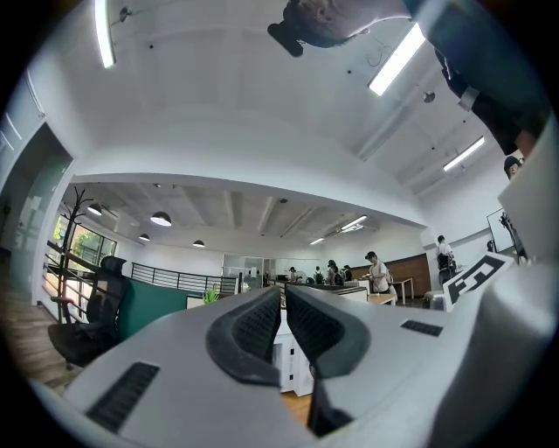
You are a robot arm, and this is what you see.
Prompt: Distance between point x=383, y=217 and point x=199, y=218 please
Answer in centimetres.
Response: 573.9

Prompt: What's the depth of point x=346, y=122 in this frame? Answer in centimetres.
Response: 187.9

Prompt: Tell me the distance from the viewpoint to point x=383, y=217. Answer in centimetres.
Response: 204.1

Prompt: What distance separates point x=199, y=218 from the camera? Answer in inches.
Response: 186.9

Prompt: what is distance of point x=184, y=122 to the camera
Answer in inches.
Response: 58.1

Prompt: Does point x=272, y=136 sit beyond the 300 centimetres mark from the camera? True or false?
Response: False.

